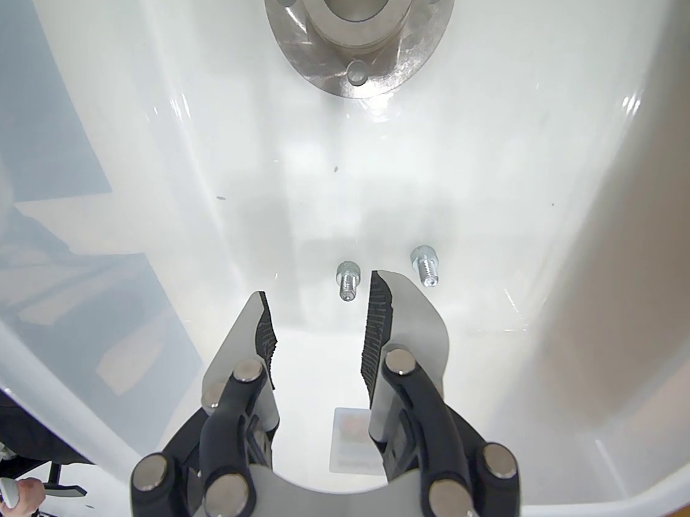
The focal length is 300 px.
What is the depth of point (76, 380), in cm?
7.7
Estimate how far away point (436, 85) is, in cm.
10.1
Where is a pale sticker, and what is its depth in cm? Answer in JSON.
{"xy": [353, 438], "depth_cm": 13.5}
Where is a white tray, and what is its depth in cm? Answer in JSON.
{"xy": [577, 230], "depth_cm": 12.8}
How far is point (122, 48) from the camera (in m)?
0.099
